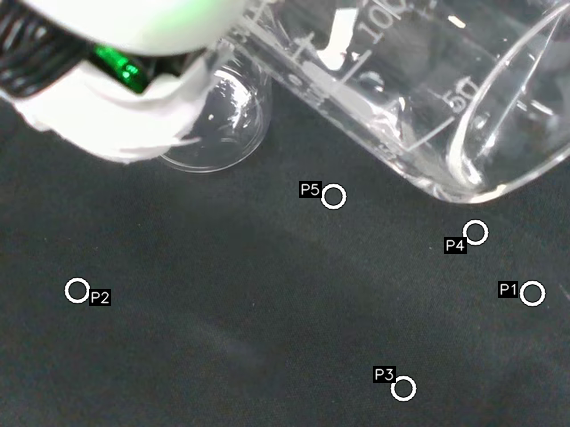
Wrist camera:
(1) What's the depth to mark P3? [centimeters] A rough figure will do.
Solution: About 21 cm
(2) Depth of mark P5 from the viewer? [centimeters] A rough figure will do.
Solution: About 24 cm
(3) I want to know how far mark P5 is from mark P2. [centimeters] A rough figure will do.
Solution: About 11 cm
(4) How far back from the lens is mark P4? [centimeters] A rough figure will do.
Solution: About 23 cm
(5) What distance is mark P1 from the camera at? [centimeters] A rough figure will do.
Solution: About 22 cm
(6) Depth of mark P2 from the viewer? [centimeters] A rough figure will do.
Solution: About 22 cm
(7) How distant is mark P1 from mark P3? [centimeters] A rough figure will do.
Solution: About 7 cm
